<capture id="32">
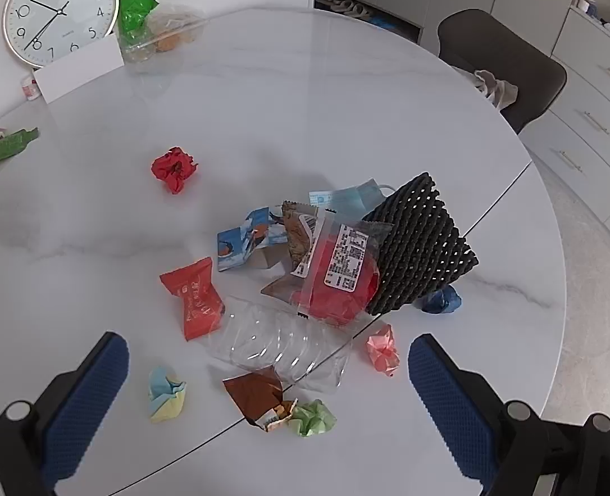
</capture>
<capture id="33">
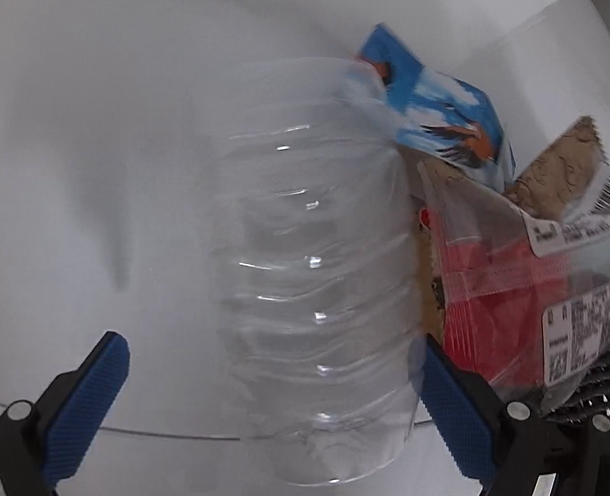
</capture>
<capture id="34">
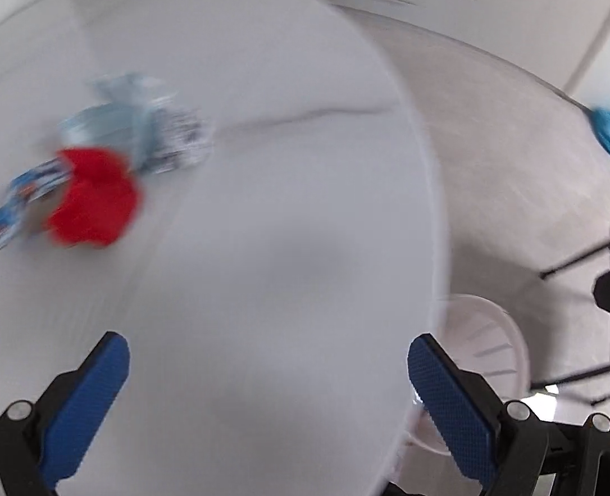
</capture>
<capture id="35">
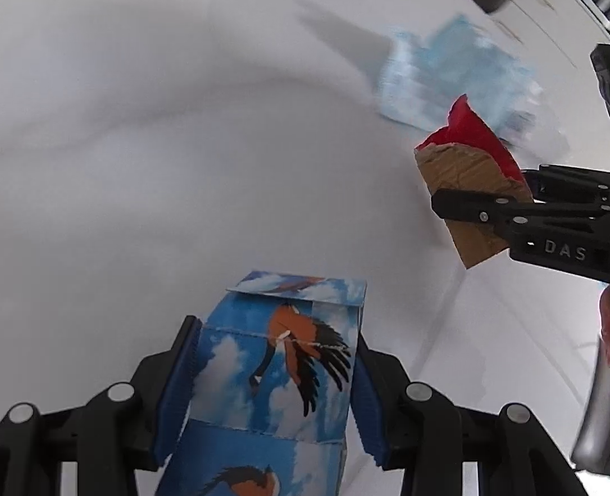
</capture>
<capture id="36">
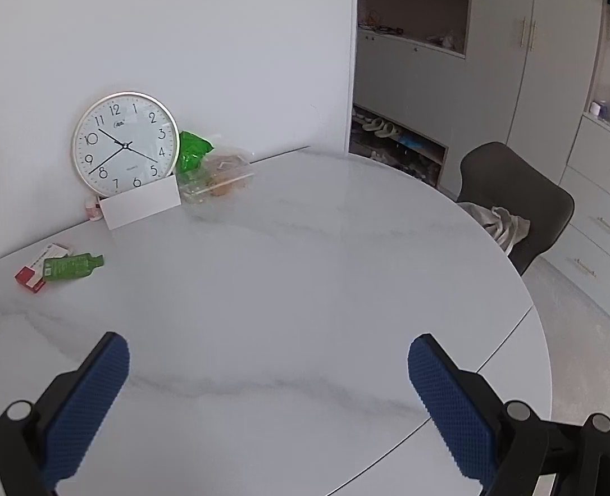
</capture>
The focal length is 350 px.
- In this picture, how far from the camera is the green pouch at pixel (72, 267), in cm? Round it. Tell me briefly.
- It's about 62 cm away.
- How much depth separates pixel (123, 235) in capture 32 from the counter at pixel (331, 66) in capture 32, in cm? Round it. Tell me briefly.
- The counter at pixel (331, 66) in capture 32 sits 23 cm further back.
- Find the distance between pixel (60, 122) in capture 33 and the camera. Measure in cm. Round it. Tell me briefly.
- Depth: 11 cm.
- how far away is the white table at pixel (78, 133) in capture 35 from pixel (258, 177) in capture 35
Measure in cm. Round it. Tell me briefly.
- Looks like 11 cm.
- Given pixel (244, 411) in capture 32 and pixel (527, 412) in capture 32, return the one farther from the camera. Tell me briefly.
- Pixel (244, 411) in capture 32, I'd say.
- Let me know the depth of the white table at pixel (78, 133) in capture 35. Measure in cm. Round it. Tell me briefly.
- About 16 cm from the camera.
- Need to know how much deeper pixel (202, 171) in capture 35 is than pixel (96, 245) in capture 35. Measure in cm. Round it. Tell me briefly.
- 3 cm behind.
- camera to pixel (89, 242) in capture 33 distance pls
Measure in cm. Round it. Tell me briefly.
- I'd say 11 cm.
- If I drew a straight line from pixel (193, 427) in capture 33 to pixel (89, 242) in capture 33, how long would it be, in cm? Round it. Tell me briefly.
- I'd say 8 cm.
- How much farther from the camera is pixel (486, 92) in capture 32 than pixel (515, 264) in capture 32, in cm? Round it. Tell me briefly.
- 39 cm behind.
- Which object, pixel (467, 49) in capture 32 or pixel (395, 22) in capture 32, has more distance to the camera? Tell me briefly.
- Pixel (395, 22) in capture 32 is further away.
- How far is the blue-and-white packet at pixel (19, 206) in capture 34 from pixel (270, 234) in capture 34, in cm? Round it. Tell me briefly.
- Looks like 24 cm.
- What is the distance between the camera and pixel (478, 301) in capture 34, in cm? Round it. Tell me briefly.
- The camera is 51 cm from pixel (478, 301) in capture 34.
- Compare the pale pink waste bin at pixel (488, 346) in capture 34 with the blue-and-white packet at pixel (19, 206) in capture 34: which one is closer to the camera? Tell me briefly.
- The closer one is the blue-and-white packet.
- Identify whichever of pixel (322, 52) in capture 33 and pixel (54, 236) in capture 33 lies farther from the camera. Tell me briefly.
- Probably pixel (322, 52) in capture 33.
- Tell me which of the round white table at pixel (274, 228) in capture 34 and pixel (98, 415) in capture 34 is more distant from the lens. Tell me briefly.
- The round white table at pixel (274, 228) in capture 34 is more distant.
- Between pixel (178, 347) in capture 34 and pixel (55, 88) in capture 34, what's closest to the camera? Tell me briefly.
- That would be pixel (178, 347) in capture 34.
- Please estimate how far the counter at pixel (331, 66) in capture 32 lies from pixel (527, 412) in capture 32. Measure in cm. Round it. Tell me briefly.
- About 68 cm, straight-line.
